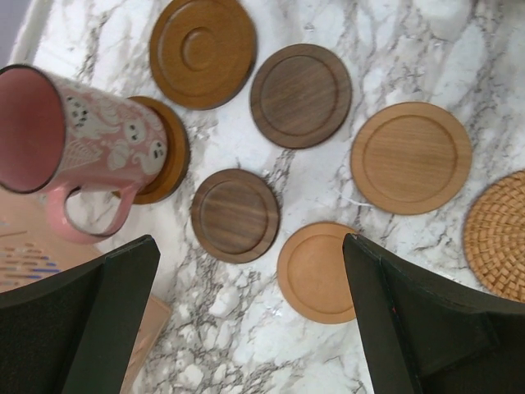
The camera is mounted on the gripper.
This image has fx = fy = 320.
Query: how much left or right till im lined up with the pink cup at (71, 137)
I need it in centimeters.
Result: left by 11.7
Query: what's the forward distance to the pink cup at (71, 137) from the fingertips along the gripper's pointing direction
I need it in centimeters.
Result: 8.3
